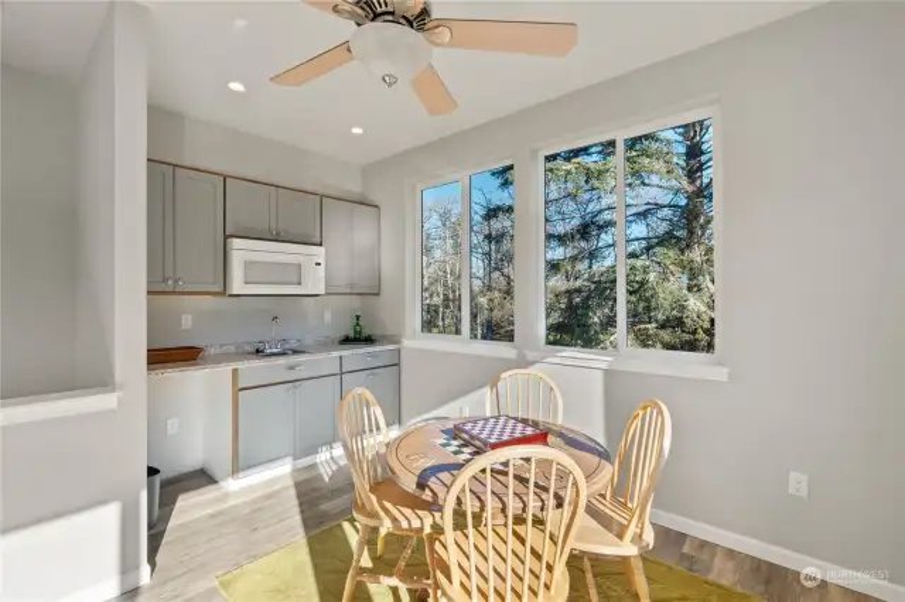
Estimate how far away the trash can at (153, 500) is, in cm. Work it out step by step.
Endpoints: (153, 466), (153, 526)
True size ≈ 34.4 cm
Size in the image = 526 − 466 = 60 px
Focal length ≈ 440 px
Distance = focal length × true size / size in the image = 440 × 34.4 / 60 = 252.3 cm
